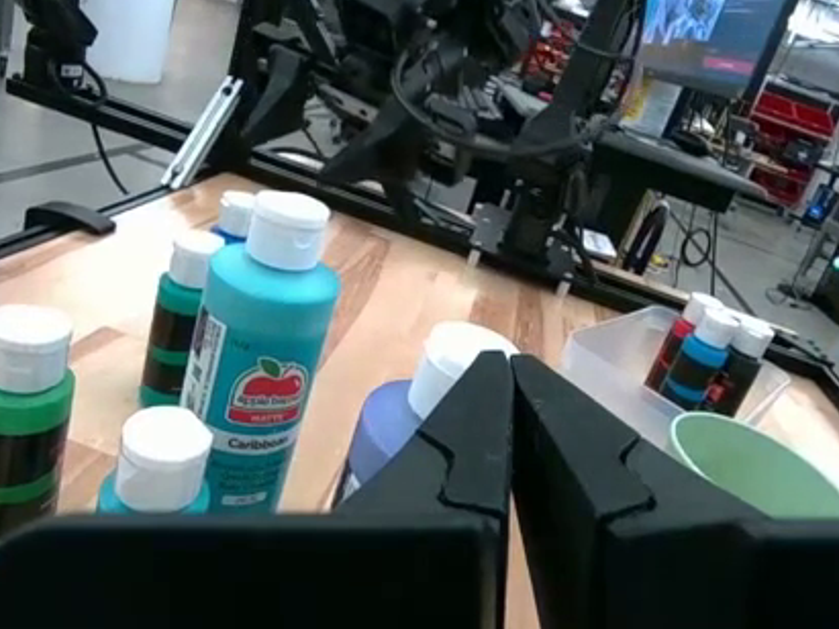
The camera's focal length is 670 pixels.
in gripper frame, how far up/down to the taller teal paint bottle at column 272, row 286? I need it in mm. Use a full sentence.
The up/down offset of the taller teal paint bottle at column 272, row 286 from the tool axis, in the tool frame, is 34 mm down.
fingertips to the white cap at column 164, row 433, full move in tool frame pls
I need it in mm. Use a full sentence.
The fingertips will meet the white cap at column 164, row 433 after a gripper-frame move of 100 mm left, 66 mm down and 79 mm forward.
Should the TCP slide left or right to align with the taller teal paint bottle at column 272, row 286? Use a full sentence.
The lateral correction needed for the taller teal paint bottle at column 272, row 286 is to the left.
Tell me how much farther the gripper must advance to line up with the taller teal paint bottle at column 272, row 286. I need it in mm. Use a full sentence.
The fingertips would draw level with the taller teal paint bottle at column 272, row 286 after a forward move of 123 mm.
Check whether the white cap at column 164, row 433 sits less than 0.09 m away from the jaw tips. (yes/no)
No
